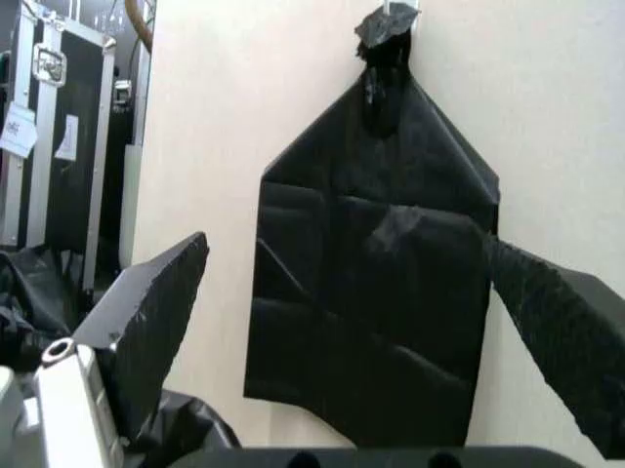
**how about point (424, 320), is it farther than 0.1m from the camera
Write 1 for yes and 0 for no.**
1

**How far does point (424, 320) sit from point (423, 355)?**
Around 0.027m

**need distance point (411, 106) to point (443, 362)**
Around 0.210m

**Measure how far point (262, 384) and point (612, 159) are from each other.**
Around 0.429m

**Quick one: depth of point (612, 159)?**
Around 0.276m

